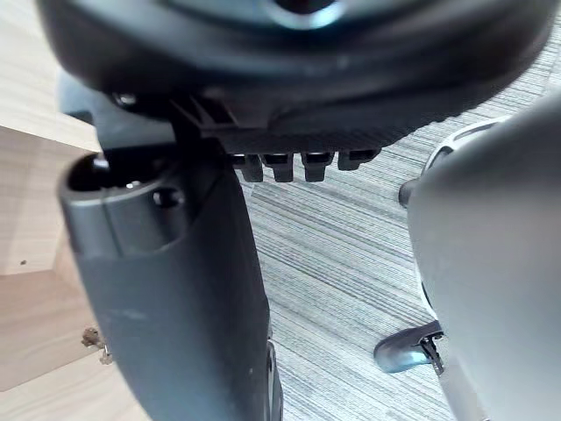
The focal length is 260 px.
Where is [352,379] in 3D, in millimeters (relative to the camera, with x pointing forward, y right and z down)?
(572, 144, 358)

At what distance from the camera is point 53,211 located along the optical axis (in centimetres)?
68.1

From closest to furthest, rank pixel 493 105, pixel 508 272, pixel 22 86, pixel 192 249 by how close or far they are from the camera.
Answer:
1. pixel 192 249
2. pixel 508 272
3. pixel 22 86
4. pixel 493 105

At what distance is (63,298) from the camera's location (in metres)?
0.636

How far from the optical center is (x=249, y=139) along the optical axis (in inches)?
2.67

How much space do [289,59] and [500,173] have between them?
0.422 ft

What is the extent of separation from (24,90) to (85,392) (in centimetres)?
49.8

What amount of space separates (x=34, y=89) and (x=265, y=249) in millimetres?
478

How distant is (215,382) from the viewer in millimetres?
66

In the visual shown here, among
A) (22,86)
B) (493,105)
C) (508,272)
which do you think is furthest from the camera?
(493,105)

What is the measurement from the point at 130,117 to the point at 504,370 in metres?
0.166

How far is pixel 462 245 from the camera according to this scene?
0.441ft

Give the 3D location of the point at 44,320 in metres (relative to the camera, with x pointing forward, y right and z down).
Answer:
(0.553, -0.516, 0.227)

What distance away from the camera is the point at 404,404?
0.541 meters

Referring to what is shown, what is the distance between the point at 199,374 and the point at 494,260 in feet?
0.421

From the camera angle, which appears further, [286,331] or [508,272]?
[286,331]

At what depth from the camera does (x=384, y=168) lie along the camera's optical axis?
1.858 feet

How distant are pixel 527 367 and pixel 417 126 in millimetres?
116

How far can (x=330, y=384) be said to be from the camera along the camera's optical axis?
0.586m

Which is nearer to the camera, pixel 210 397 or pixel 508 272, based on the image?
pixel 210 397

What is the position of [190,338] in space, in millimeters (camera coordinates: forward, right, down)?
(59, -21, 28)

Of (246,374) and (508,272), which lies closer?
(246,374)

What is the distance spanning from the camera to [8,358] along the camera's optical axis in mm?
443
